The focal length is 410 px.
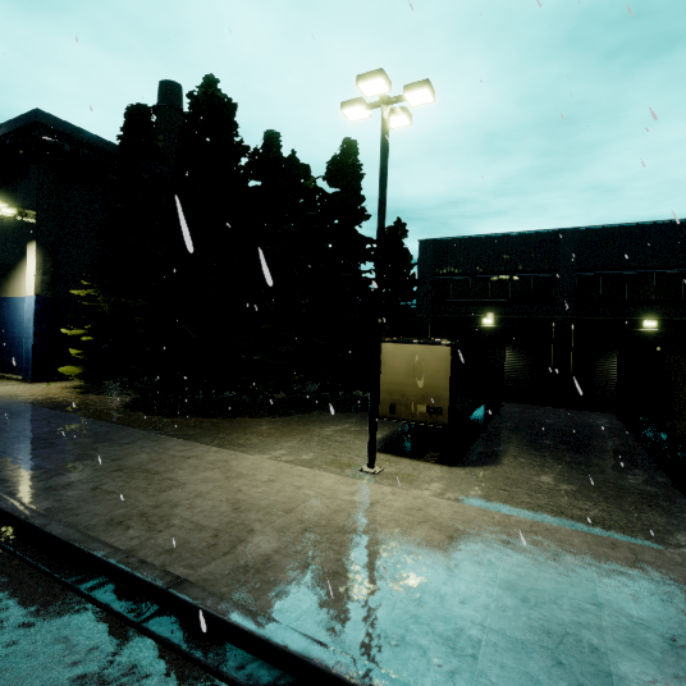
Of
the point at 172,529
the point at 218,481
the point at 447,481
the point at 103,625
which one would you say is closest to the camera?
the point at 103,625

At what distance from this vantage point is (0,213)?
86.5 feet

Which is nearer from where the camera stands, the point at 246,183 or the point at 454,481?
the point at 454,481

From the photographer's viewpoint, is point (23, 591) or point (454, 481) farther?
point (454, 481)

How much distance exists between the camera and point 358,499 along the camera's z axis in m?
8.72

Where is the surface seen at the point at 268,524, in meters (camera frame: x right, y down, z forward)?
(-1.37, 3.26, 7.36)

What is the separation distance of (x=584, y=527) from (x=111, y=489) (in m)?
9.66

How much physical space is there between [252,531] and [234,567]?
3.60ft

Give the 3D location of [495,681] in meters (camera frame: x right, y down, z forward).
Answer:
(1.54, 3.44, 4.31)

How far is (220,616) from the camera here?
4891mm

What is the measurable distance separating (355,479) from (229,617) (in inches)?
209

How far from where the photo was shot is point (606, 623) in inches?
210

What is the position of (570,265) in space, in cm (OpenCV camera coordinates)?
(1266, -435, 2363)

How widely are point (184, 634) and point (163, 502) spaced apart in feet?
11.7

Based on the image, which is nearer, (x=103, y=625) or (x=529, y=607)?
(x=103, y=625)

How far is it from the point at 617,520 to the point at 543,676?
5.78m

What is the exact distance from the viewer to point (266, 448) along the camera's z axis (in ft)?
41.5

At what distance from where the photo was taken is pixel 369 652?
4556 mm

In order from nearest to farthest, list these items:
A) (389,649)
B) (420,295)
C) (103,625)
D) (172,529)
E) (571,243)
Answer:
1. (389,649)
2. (103,625)
3. (172,529)
4. (571,243)
5. (420,295)

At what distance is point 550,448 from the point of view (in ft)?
47.9

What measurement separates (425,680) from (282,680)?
58.2 inches

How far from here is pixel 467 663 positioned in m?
4.51

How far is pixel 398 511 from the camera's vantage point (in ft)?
27.1
